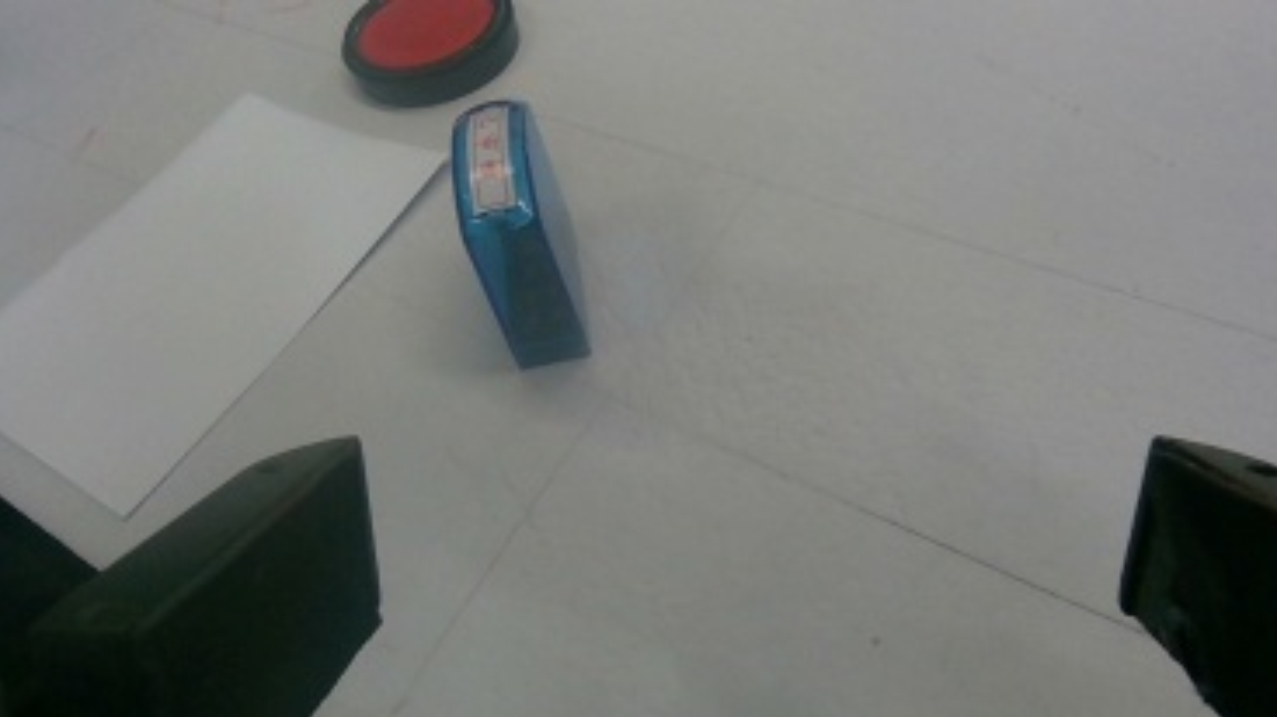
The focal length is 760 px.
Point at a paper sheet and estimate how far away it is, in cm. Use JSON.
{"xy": [116, 356], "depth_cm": 24.3}
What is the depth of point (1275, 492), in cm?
7.3
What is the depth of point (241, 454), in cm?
21.7
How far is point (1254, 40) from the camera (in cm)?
24.9
